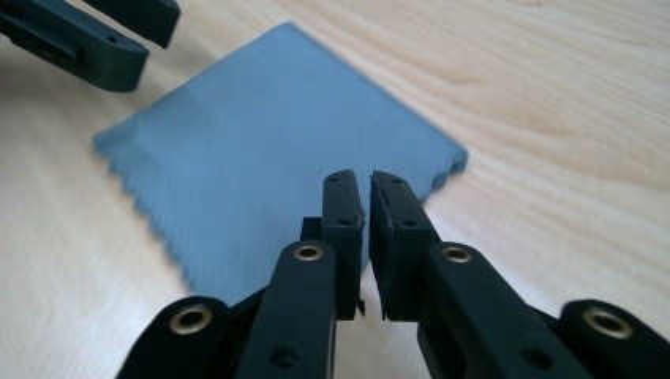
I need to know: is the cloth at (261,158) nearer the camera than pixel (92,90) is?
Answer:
Yes
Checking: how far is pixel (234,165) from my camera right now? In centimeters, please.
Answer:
Close to 15.3 cm.
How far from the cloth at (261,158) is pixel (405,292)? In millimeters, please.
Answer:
Roughly 101 mm.
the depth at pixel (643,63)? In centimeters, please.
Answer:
I'd say 18.9 cm.
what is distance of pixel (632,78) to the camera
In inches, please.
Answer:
Close to 7.2 in.
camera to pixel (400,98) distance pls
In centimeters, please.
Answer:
It's roughly 17.6 cm from the lens.
